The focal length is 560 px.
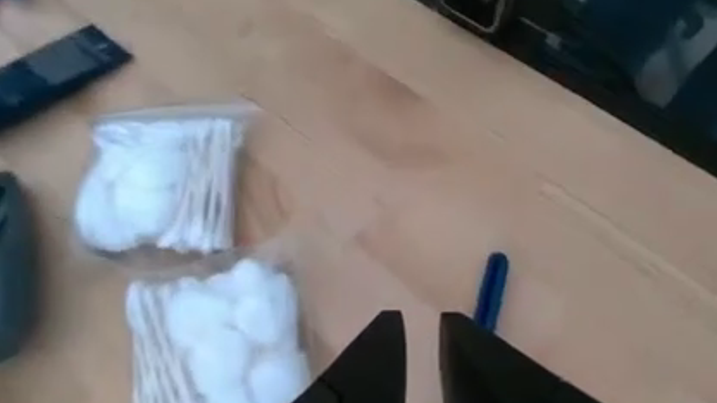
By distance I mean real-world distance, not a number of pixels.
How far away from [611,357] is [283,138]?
0.203m

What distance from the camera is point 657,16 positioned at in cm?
32.8

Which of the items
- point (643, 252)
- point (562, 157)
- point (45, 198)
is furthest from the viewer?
point (45, 198)

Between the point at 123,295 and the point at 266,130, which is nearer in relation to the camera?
the point at 123,295

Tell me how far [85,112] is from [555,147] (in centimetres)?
27.7

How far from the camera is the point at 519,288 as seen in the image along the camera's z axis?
261 mm

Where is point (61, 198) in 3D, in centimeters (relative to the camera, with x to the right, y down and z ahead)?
(-16.6, -0.1, 31.6)

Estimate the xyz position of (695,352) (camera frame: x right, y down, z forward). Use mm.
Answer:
(150, 67, 237)

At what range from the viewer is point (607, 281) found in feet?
0.846

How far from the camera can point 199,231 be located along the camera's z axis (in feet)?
0.902

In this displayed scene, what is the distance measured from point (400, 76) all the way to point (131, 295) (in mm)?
191

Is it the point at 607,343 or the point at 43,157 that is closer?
the point at 607,343

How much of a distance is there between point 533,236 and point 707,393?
10.1 cm

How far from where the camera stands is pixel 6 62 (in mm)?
377

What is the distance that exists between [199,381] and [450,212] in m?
0.145

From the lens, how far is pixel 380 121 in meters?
0.319

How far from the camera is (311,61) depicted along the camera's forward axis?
0.348m

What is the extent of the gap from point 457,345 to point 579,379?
7.05 inches

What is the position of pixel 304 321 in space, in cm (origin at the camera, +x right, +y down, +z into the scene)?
(-2.6, 5.7, 26.4)

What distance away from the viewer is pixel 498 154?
300 mm

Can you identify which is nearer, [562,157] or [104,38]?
[562,157]

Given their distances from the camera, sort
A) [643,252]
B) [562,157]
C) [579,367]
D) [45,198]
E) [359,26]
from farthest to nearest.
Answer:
[359,26], [45,198], [562,157], [643,252], [579,367]

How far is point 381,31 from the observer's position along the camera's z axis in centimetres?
35.4
